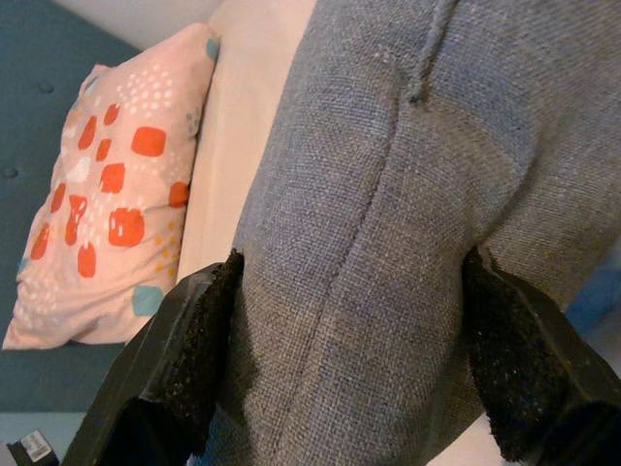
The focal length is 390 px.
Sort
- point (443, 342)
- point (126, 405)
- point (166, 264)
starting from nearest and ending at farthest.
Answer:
point (126, 405) → point (443, 342) → point (166, 264)

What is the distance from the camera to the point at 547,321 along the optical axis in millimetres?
74

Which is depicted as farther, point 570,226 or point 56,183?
point 56,183

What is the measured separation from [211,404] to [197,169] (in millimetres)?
684

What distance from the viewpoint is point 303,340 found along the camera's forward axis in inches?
3.12

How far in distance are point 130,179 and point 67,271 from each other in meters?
0.194

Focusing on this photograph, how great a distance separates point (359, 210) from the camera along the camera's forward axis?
8.0cm

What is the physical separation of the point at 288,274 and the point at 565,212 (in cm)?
7.3

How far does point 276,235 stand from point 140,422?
4.4cm

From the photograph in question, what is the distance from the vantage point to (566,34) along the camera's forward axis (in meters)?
0.081

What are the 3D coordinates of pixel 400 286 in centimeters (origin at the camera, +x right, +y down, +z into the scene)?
(1.8, 1.2, 7.9)

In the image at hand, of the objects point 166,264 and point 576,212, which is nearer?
point 576,212

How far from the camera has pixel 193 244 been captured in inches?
25.47

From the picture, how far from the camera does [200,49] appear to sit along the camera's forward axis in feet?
2.528

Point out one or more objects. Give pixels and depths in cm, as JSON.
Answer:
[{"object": "grey pillow", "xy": [387, 194], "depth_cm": 8.0}]

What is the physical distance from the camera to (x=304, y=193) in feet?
0.286

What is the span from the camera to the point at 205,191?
0.665 meters

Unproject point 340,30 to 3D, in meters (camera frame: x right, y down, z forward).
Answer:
(0.007, -0.046, 0.093)
